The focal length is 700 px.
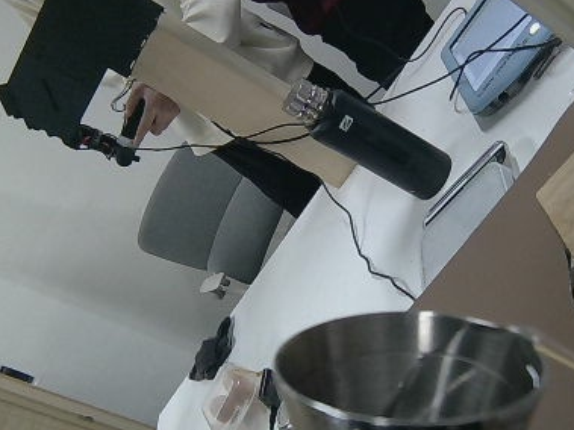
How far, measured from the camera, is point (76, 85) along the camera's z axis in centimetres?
114.4

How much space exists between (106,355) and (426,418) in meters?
2.916

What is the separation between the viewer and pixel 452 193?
83.1 centimetres

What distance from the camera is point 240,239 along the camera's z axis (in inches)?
95.34

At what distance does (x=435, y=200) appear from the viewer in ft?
2.991

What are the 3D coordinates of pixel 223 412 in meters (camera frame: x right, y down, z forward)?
(-0.097, 0.302, 1.079)

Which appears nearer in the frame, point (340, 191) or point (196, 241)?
point (340, 191)

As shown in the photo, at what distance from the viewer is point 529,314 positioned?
0.479 m

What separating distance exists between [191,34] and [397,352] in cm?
101.1

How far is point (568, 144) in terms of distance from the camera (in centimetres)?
52.2

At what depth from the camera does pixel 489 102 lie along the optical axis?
849mm

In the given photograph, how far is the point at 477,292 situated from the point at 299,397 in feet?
1.340

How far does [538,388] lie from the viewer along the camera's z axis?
0.161m

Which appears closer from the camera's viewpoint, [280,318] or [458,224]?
[458,224]

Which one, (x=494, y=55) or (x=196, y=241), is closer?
(x=494, y=55)

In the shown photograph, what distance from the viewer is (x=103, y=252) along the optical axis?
2764 mm

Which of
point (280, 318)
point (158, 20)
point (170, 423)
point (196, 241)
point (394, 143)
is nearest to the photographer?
point (394, 143)

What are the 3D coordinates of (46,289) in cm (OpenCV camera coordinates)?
(-92.6, 29.2, 281.2)

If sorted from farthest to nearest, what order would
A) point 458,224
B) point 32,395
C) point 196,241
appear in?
point 196,241, point 32,395, point 458,224

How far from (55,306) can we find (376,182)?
207.0 cm

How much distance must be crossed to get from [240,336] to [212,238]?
3.576 feet

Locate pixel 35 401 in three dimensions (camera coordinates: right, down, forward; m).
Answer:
(-0.723, 0.542, 2.090)

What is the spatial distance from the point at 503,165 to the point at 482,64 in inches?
8.37
